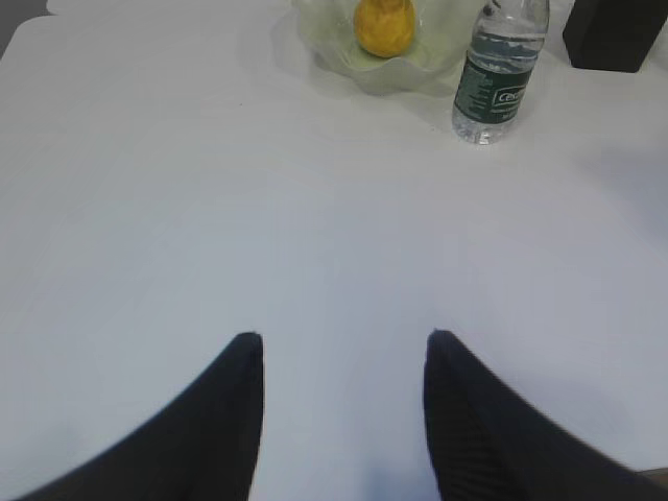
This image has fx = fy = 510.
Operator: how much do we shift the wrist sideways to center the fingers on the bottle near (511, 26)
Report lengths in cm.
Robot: right: 13.6 centimetres
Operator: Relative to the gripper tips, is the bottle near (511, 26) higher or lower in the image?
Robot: higher
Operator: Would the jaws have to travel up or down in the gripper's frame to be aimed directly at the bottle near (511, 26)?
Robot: up
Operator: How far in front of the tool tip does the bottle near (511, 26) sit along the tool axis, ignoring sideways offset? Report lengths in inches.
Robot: approximately 13.5 inches
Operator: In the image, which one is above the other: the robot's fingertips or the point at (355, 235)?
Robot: the point at (355, 235)
